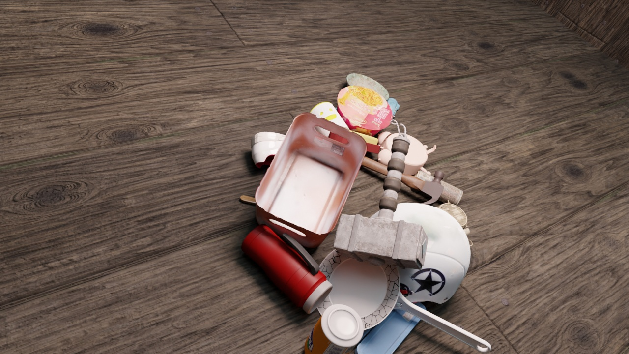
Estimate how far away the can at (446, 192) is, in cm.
126.8
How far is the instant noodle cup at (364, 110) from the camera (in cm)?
136.9
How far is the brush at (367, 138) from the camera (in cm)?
125.7
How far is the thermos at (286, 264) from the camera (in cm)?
94.1
